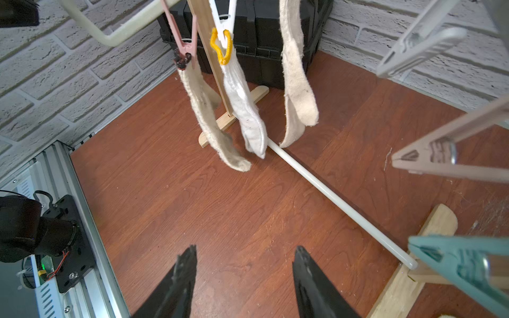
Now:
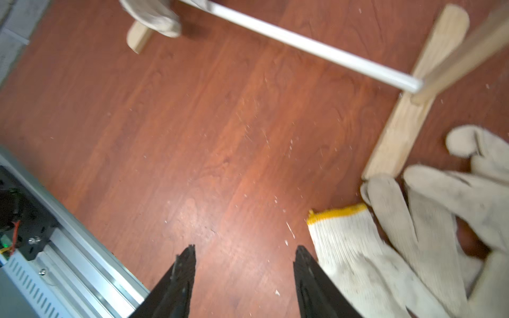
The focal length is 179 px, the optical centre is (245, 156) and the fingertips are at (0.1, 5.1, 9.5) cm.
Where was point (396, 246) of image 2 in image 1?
out of view
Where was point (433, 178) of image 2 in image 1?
out of view
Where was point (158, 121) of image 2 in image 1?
[203, 207]
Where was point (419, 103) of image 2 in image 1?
[414, 279]
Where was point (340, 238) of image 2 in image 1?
out of view
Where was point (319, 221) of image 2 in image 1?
out of view
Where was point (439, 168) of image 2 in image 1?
out of view
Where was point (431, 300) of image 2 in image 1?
out of view
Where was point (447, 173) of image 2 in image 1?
out of view
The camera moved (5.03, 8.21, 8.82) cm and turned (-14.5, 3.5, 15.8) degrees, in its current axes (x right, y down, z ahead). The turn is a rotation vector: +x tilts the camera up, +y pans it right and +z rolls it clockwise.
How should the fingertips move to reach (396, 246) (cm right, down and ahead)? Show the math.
Same point in image 1: out of view, so can't triangulate
Depth by eye: about 19.3 cm
Right of the camera: about 16.4 cm
Down from the camera: about 9.2 cm
Offset = (right, down, depth) - fingertips = (16.4, 9.2, 19.3) - (0.1, 5.1, 9.5) = (16.3, 4.1, 9.8) cm
Would closing now pinch that exact spot? no
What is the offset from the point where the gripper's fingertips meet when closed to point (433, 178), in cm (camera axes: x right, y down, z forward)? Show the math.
Same point in image 1: out of view, so can't triangulate
Depth by eye: about 18.3 cm
Right of the camera = (x - centre x) * depth / focal length = (433 - 245) * 18.3 / 179 = 19.2 cm
Down from the camera = (y - centre y) * depth / focal length = (178 - 156) * 18.3 / 179 = 2.2 cm
Offset = (right, down, depth) - fingertips = (19.2, 2.2, 18.3) - (0.1, 5.1, 9.5) = (19.1, -2.9, 8.8) cm
Would closing now pinch that exact spot? no
